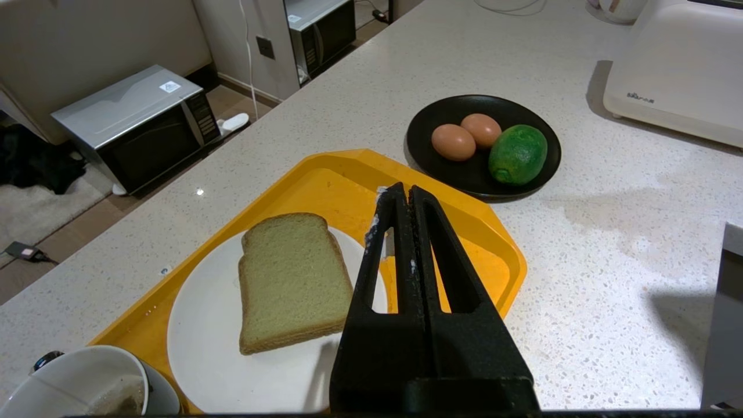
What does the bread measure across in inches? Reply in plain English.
The bread is approximately 4 inches in width.

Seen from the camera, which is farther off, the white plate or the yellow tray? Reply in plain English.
Given the white plate and the yellow tray, the farther one from the lens is the yellow tray.

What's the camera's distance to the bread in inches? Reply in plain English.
Along the camera's viewing axis, the bread is 15 inches out.

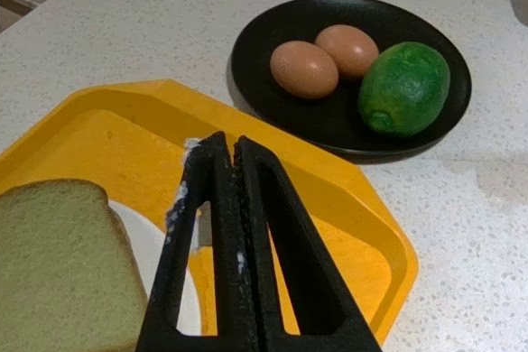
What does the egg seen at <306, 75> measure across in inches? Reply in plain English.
The egg seen at <306, 75> is approximately 2 inches in width.

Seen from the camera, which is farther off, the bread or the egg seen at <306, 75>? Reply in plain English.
Given the bread and the egg seen at <306, 75>, the farther one from the lens is the egg.

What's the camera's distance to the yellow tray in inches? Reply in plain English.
Along the camera's viewing axis, the yellow tray is 19 inches out.

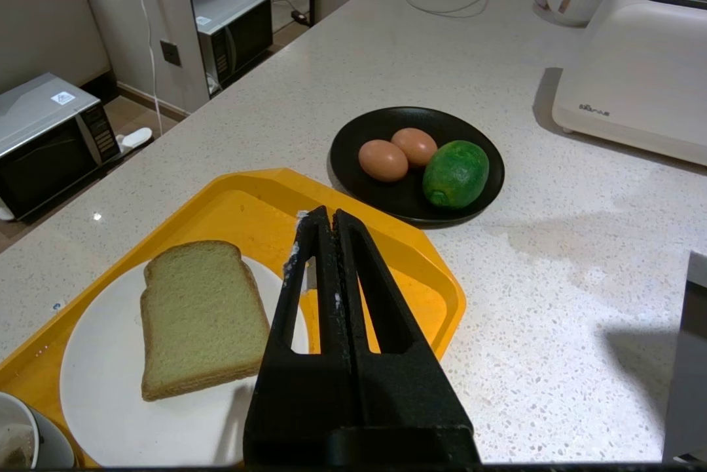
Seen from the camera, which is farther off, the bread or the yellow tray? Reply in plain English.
Given the bread and the yellow tray, the farther one from the lens is the yellow tray.

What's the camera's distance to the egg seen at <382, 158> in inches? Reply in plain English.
Along the camera's viewing axis, the egg seen at <382, 158> is 19 inches out.

